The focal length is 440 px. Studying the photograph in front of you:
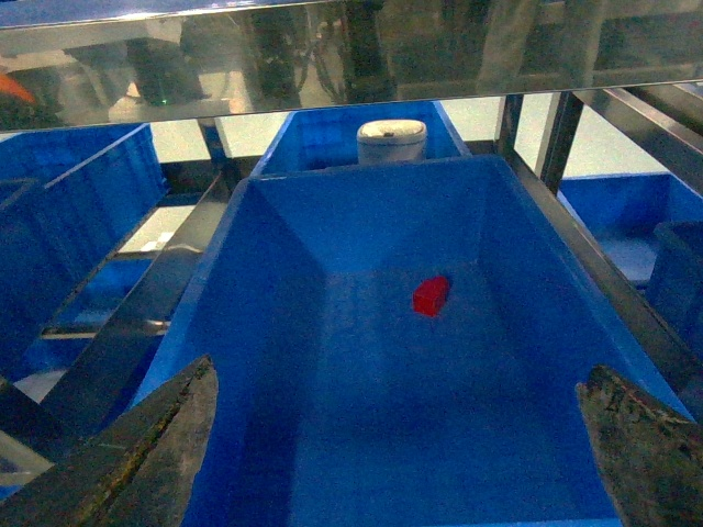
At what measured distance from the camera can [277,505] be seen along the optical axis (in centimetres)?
40.9

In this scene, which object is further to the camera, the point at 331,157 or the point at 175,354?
the point at 331,157

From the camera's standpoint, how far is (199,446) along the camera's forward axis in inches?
3.53

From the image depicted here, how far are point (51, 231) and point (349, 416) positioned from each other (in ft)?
1.783

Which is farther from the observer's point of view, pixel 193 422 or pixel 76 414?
pixel 76 414

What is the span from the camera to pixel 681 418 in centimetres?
8.0

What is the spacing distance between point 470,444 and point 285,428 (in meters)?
0.195

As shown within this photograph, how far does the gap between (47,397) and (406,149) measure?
653 mm

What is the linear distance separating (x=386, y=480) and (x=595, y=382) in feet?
1.211

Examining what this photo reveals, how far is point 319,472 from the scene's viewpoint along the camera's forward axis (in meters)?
0.432

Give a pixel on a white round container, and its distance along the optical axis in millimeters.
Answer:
[392, 142], 811 millimeters

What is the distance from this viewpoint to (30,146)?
40.91 inches

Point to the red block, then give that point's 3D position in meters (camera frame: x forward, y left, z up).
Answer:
[431, 296], at (0.582, -0.094, -0.033)

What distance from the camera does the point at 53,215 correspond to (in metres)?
0.677

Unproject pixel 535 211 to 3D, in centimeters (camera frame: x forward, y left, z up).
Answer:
(47.7, -19.0, 6.6)

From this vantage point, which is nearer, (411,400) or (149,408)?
(149,408)

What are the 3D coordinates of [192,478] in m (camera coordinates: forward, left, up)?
(0.088, 0.034, -0.042)

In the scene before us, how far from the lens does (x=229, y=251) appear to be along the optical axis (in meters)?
0.479

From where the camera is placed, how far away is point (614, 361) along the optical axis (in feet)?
1.016
